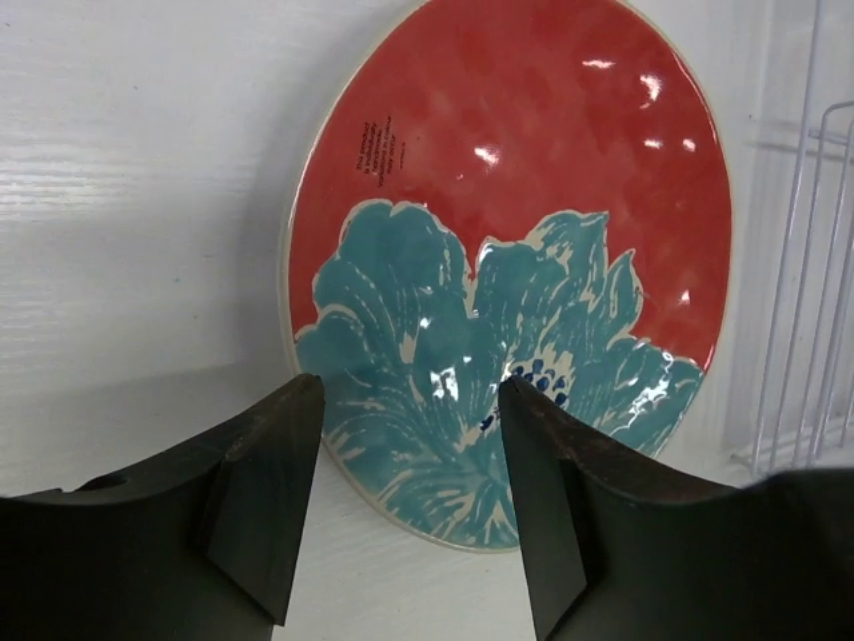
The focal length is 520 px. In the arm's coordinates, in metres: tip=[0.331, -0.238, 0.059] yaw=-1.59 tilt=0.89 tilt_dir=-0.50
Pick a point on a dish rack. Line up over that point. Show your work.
Dish rack: at (793, 377)
Going straight down, the gripper lands at: (370, 368)
Offset right in the picture ≈ 0.310 m
Offset up in the picture ≈ -0.043 m
Picture right, in the arm's axes = (cos(yaw), sin(yaw)) = (cos(-1.59), sin(-1.59)) = (-0.019, -1.000)
Picture up, in the arm's axes = (-sin(yaw), cos(yaw)) = (1.000, -0.019)
Move = offset right * picture right + offset up * picture up = 0.310 * (-0.019, -1.000) + (-0.043) * (1.000, -0.019) = (-0.049, -0.309) m
New position = tip + move = (0.331, -0.238) + (-0.049, -0.309) = (0.282, -0.547) m
Distance to move = sqrt((-0.049)^2 + (-0.309)^2) = 0.313 m
Lined up to begin with (within 0.02 m)? 0.313 >= 0.02, so no
